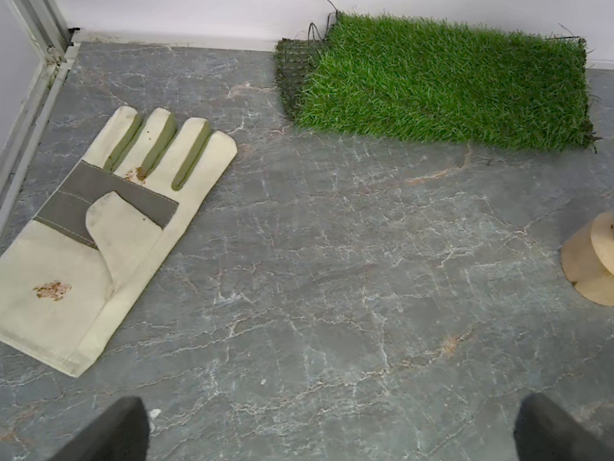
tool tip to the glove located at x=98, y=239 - 13.5 inches.
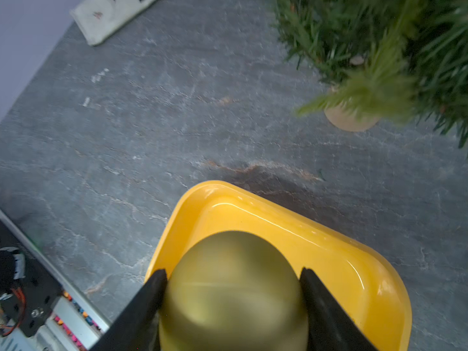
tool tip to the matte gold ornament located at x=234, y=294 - 1.0 inches.
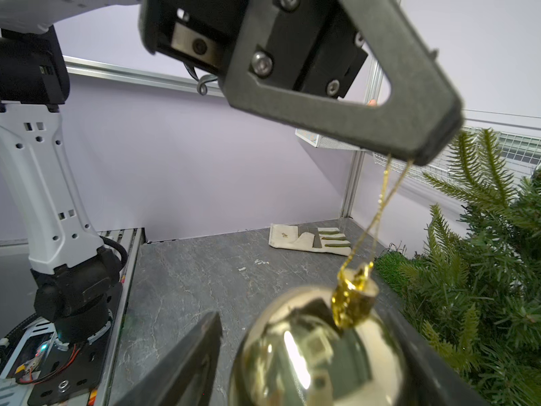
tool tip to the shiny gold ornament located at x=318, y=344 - 1.1 inches.
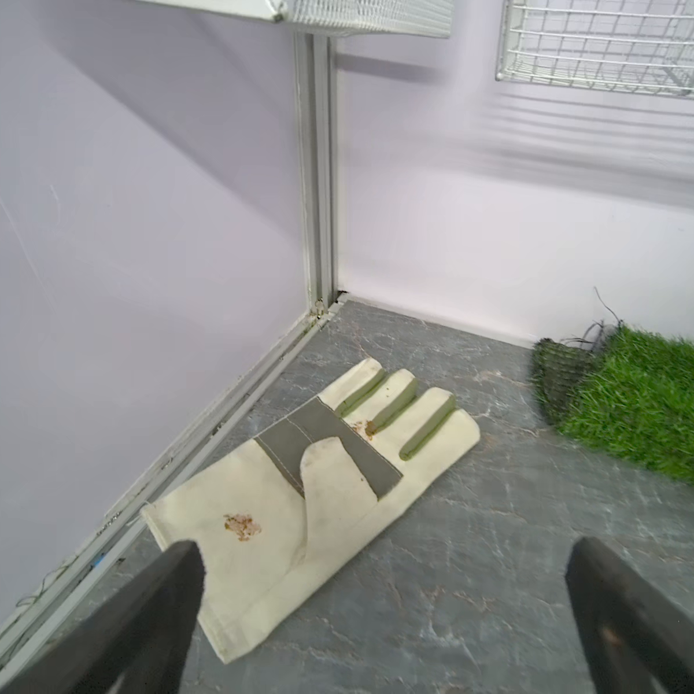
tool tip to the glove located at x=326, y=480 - 8.9 inches.
